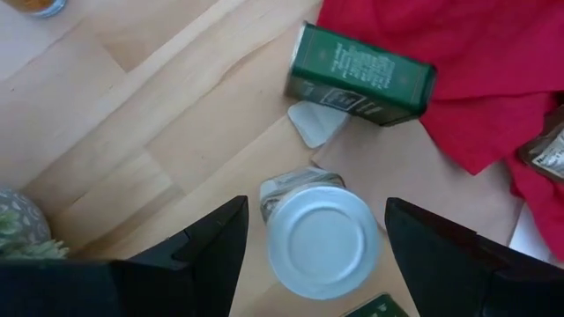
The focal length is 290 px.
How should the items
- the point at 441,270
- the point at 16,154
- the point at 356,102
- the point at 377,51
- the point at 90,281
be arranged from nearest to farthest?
the point at 90,281 → the point at 441,270 → the point at 377,51 → the point at 356,102 → the point at 16,154

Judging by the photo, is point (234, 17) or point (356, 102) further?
point (234, 17)

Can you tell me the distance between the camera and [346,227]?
10.6 centimetres

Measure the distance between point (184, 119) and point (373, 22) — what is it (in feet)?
0.49

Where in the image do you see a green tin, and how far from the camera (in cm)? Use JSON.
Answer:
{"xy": [361, 75], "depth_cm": 15.9}

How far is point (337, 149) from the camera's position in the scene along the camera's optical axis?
0.709ft

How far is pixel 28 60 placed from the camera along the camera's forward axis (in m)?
0.20

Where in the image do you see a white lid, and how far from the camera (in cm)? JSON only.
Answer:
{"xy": [322, 238], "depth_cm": 10.6}

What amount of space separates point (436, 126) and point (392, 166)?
45 mm

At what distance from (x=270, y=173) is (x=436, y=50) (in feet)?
0.49

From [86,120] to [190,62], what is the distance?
8.7cm

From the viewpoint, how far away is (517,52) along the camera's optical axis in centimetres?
20.9

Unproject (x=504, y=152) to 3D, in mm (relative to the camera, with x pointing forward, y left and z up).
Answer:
(208, -162, 6)

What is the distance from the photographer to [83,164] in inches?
8.20

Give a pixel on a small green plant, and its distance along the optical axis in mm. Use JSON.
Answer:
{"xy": [18, 231], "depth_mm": 159}

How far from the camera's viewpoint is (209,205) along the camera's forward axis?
8.47 inches

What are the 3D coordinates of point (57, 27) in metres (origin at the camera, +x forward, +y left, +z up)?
(0.203, 0.164, 0.097)

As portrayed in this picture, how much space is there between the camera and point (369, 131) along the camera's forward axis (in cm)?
21.8

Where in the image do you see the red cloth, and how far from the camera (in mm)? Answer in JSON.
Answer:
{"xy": [458, 53], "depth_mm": 206}

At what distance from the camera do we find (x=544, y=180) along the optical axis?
21.1cm

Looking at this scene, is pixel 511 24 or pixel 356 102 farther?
pixel 511 24
